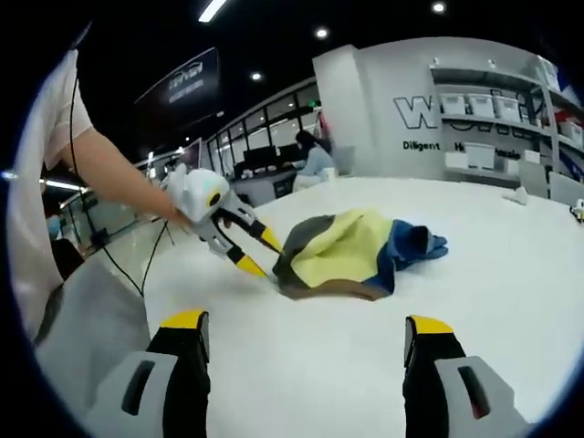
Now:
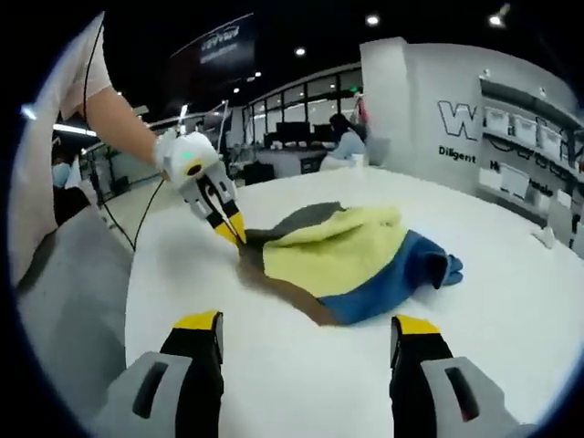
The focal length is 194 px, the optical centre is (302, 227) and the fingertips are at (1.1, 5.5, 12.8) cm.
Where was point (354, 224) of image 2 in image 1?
[351, 223]
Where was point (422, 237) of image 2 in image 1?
[407, 223]
